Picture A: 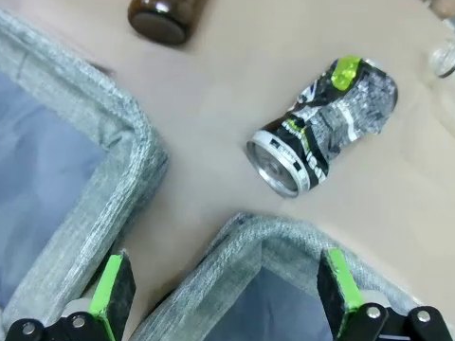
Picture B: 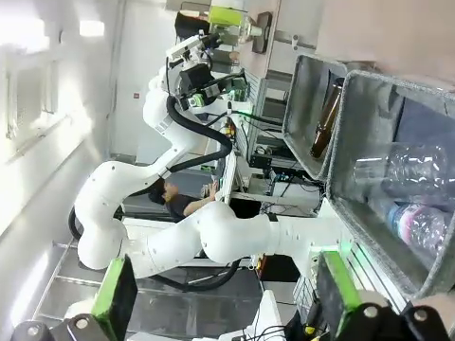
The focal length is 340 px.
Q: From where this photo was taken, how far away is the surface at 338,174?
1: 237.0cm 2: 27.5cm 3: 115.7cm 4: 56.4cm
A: 4: 56.4cm
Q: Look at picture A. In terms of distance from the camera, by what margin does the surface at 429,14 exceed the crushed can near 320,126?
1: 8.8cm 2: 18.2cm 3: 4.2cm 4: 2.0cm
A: 1: 8.8cm
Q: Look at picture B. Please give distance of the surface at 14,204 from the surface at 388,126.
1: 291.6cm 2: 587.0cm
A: 1: 291.6cm
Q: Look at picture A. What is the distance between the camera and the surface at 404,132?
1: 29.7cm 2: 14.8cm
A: 1: 29.7cm
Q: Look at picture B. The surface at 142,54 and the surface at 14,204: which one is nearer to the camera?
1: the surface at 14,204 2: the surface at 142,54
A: 1: the surface at 14,204
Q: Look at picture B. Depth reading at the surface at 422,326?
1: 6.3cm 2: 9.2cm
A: 2: 9.2cm
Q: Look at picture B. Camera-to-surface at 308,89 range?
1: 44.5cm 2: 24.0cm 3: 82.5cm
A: 3: 82.5cm
